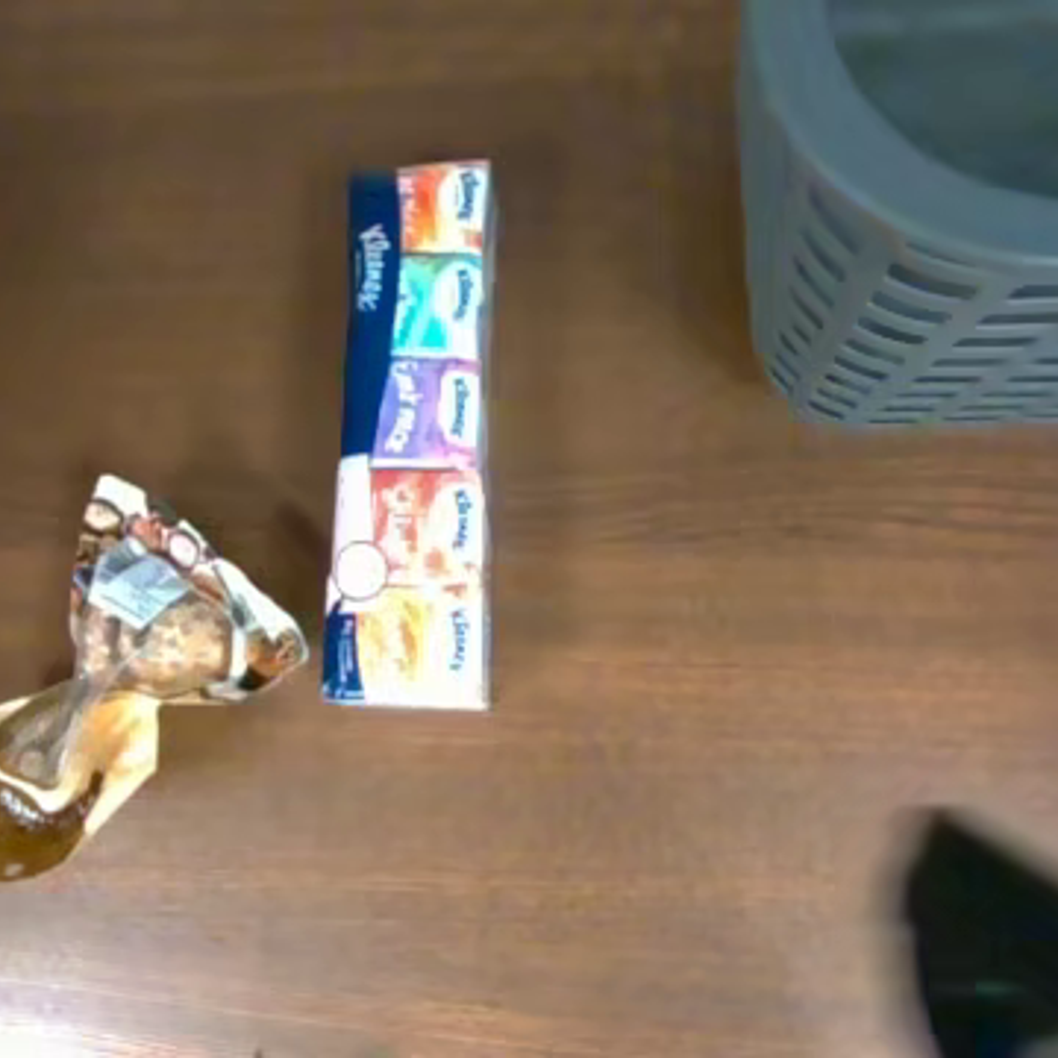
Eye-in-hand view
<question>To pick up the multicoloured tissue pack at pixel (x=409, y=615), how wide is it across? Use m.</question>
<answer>My estimate is 0.066 meters.</answer>
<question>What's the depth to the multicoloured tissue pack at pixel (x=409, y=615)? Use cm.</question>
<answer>Approximately 43.4 centimeters.</answer>
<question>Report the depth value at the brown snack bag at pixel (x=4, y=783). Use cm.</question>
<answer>It's roughly 45.1 centimeters from the lens.</answer>
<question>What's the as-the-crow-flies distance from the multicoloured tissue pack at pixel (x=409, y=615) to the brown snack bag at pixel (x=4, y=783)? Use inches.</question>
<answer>8.3 inches or so.</answer>
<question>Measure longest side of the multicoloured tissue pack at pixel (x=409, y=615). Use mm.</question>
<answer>It's about 265 millimeters long.</answer>
